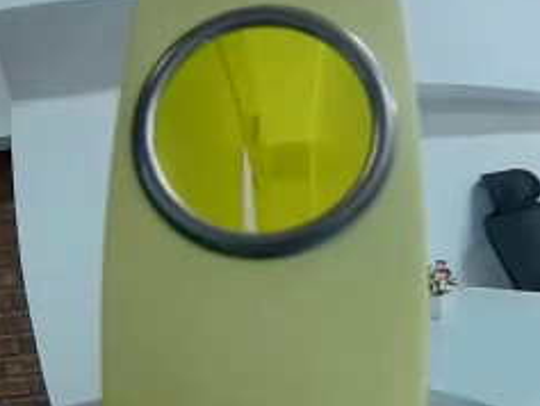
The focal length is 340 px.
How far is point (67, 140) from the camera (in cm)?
69.7
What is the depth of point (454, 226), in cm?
126.4
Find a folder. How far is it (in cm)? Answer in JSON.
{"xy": [263, 377], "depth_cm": 5.7}
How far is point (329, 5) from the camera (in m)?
0.07
